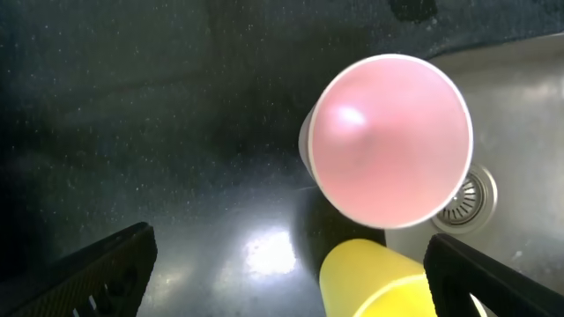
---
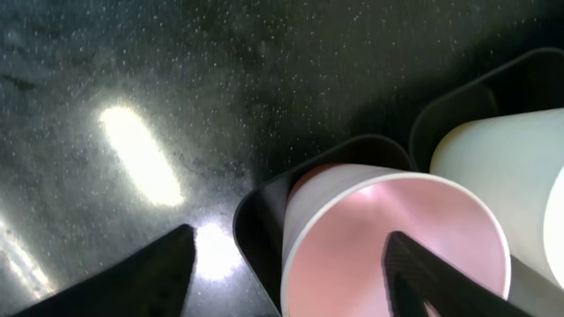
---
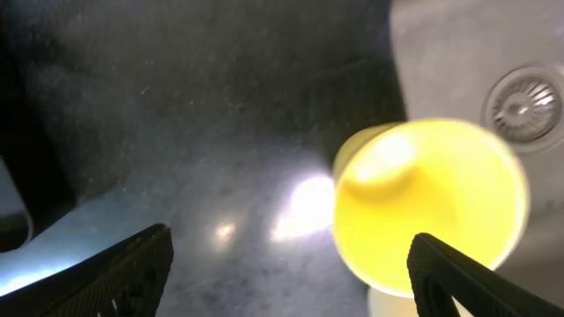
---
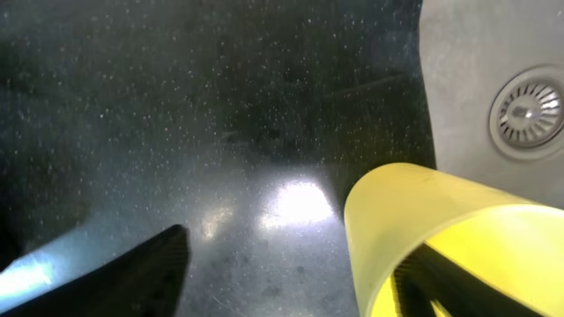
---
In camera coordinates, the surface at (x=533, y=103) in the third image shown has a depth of 19cm.
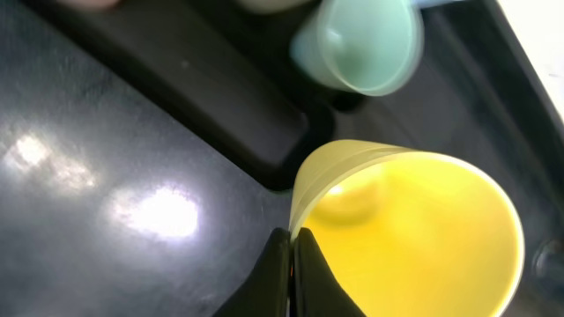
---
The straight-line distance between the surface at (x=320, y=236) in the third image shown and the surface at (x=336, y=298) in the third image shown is 5cm.
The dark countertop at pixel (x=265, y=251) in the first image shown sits 21cm from the camera.
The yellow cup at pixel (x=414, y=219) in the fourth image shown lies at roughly 9cm from the camera.
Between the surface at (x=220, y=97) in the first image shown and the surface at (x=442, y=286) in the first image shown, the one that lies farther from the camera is the surface at (x=220, y=97) in the first image shown.
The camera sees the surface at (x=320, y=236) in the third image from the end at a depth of 21cm.
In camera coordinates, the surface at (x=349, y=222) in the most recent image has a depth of 16cm.
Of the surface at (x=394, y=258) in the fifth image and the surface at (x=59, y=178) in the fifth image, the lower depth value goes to the surface at (x=394, y=258) in the fifth image.
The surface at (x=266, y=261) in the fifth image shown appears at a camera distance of 8cm.
